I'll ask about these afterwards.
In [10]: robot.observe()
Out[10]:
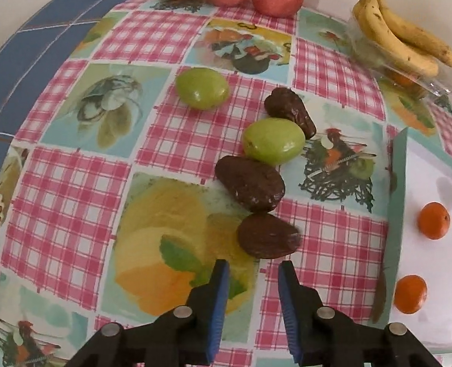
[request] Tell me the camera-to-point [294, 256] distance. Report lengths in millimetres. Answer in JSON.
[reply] {"result_mm": 177}
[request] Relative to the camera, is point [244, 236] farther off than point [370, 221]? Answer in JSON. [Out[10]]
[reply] {"result": false}
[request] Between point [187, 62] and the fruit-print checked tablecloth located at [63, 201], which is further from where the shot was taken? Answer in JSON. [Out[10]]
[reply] {"result": "point [187, 62]"}
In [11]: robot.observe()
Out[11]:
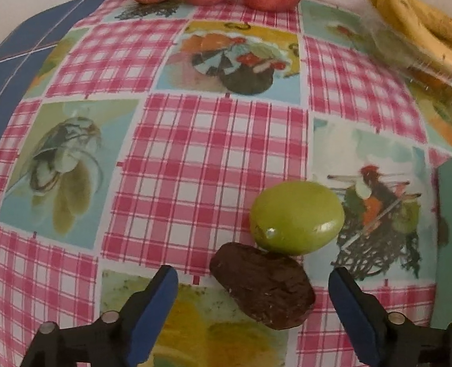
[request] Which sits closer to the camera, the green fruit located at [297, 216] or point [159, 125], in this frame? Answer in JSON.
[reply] {"result": "green fruit located at [297, 216]"}
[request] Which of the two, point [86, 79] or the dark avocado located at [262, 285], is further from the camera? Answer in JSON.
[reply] {"result": "point [86, 79]"}
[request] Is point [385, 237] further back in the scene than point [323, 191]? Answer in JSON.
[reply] {"result": true}
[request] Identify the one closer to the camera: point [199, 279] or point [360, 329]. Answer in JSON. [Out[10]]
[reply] {"result": "point [360, 329]"}
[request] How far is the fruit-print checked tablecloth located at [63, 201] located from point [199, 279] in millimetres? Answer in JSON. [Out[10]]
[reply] {"result_mm": 135}
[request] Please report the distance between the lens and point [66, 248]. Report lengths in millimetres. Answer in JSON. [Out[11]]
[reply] {"result_mm": 129}
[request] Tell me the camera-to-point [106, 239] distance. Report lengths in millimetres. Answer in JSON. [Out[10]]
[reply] {"result_mm": 169}
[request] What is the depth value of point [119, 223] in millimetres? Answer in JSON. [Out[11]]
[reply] {"result_mm": 138}
